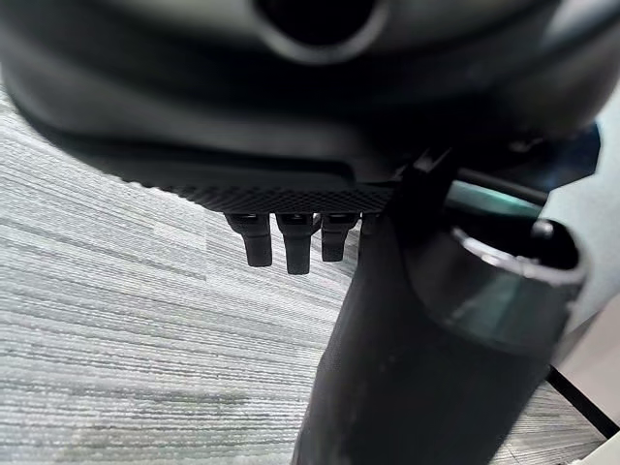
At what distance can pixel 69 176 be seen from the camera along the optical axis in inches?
15.63

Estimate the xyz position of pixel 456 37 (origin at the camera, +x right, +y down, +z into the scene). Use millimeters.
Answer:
(19, -29, 41)

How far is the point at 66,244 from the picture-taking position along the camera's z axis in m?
0.311

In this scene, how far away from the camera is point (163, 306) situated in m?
0.331

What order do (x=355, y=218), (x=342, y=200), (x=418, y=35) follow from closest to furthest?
(x=418, y=35), (x=342, y=200), (x=355, y=218)

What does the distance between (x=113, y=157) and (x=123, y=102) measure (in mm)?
14

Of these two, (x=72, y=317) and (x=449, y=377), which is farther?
(x=72, y=317)

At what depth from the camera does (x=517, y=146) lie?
0.183 ft

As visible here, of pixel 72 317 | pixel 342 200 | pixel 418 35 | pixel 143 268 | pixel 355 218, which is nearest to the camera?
pixel 418 35

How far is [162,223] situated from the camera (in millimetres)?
450

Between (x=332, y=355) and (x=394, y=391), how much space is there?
21 mm

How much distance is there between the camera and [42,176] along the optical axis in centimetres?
36.5

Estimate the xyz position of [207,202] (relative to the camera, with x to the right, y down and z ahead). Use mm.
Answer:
(-35, -12, 87)

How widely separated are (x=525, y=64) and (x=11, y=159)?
52.5cm

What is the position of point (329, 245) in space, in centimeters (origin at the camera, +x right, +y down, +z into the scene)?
(0.3, 0.0, 15.8)

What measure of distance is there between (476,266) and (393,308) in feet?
0.060

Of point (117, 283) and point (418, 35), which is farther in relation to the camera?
point (117, 283)

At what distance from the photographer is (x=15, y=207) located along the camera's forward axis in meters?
0.306

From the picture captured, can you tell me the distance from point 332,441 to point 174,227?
462 mm

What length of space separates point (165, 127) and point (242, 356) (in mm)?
345

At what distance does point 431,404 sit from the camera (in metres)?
0.061

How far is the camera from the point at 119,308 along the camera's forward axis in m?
0.293

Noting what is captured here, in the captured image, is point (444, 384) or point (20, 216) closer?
point (444, 384)
